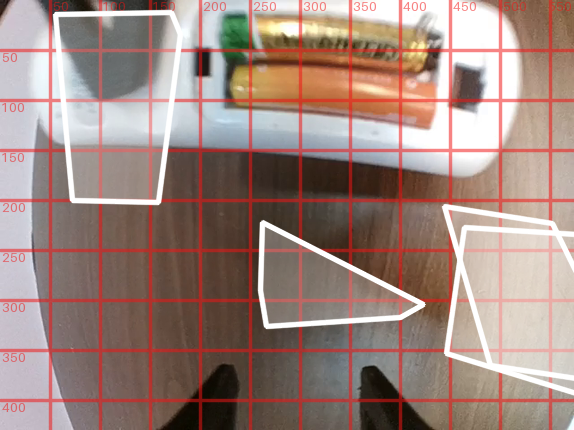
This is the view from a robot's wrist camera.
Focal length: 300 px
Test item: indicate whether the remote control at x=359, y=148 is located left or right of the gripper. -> right
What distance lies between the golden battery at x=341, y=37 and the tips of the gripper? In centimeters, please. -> 10.0
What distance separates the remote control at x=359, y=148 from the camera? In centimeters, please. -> 6.5
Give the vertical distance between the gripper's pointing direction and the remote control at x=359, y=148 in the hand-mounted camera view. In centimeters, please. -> 7.5 up
